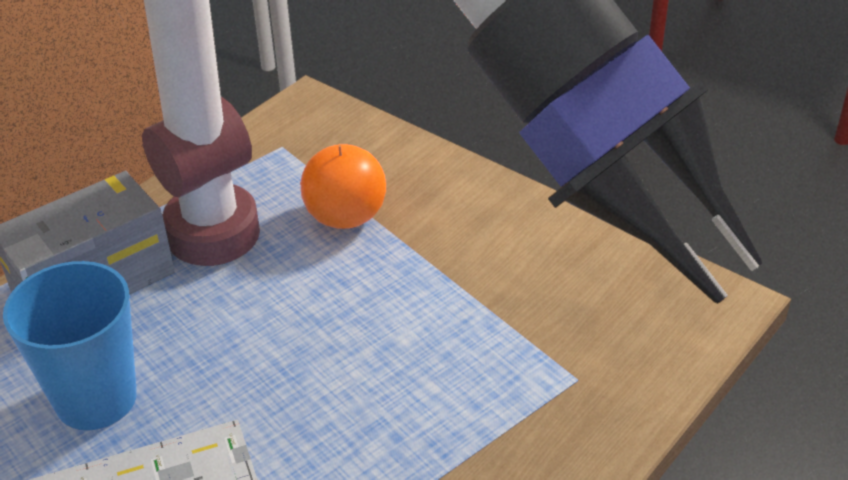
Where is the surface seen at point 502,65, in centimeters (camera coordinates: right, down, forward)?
(3.6, -7.9, 54.0)

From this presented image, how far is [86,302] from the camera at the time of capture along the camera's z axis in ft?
3.00

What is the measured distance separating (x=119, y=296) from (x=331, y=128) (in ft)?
1.20

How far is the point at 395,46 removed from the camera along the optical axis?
247.2cm

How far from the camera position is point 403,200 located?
3.634 ft

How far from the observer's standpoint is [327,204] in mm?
1034

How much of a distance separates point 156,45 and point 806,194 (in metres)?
1.47

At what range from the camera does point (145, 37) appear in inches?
55.34

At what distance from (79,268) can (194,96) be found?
16.1 centimetres

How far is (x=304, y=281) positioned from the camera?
3.370 feet

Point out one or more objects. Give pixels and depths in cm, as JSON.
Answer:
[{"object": "box", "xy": [91, 234], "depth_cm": 96.4}]

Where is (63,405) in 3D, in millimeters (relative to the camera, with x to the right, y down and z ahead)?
(-268, 123, 886)

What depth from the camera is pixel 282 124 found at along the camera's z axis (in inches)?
47.29

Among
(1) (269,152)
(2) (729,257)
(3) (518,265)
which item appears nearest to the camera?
(3) (518,265)

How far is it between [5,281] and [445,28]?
5.292ft

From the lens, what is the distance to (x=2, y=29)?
1.24m

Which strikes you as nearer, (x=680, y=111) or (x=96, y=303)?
(x=680, y=111)

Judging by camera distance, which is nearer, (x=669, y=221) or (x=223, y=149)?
(x=223, y=149)
